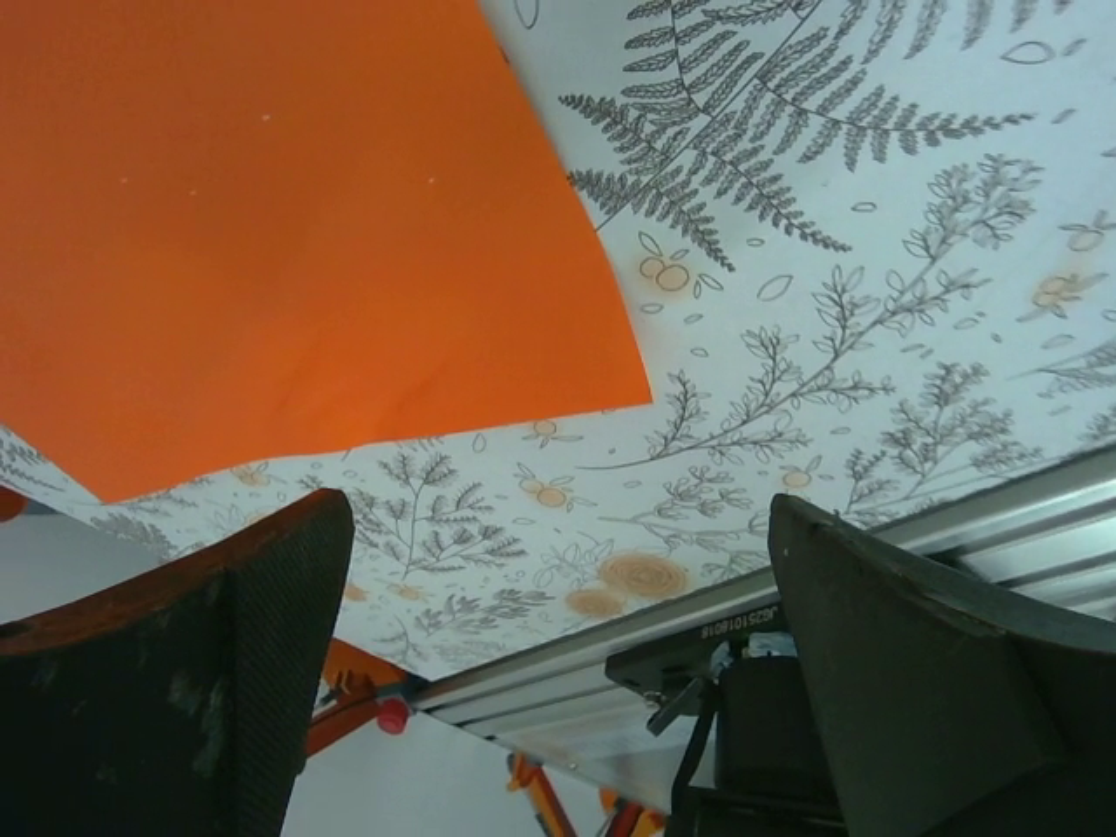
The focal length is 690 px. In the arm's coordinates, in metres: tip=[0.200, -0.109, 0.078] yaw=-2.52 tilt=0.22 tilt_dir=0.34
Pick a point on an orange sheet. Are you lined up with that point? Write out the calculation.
Orange sheet: pixel (297, 231)
Spot straight below the gripper: (610, 313)
Offset right in the image: about -0.091 m
Offset up in the image: about 0.019 m
Image right, in the arm's axes = (cos(yaw), sin(yaw)) = (cos(-2.52), sin(-2.52)) = (-0.813, -0.582)
Image up, in the arm's axes = (-sin(yaw), cos(yaw)) = (0.582, -0.813)
Move = offset right * image right + offset up * image up = -0.091 * (-0.813, -0.582) + 0.019 * (0.582, -0.813) = (0.085, 0.038) m
New position = tip + move = (0.200, -0.109) + (0.085, 0.038) = (0.285, -0.071) m
Length of the move = sqrt(0.085^2 + 0.038^2) = 0.093 m
Lined up (within 0.02 m)? 0.093 >= 0.02, so no
